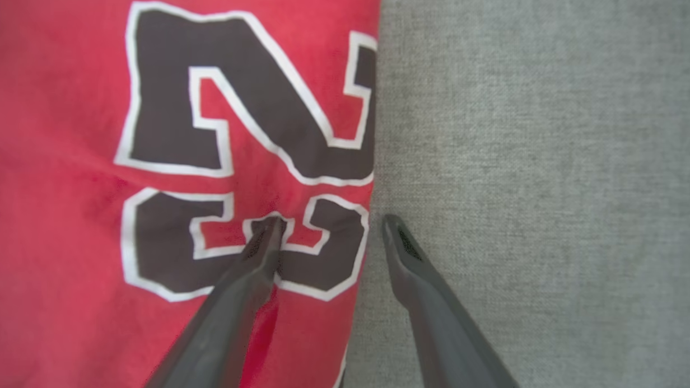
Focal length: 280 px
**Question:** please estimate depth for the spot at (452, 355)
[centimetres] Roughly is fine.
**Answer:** Approx. 6 cm.

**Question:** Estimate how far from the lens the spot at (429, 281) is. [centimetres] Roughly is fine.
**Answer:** Approx. 8 cm.

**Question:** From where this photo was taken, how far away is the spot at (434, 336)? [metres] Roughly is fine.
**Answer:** Approx. 0.07 m.

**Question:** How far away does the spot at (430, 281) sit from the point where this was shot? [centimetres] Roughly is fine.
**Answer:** Approx. 8 cm.

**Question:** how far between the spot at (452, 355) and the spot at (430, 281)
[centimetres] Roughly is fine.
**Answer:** Approx. 2 cm.

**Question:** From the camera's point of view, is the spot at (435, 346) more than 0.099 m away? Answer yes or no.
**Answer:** No.

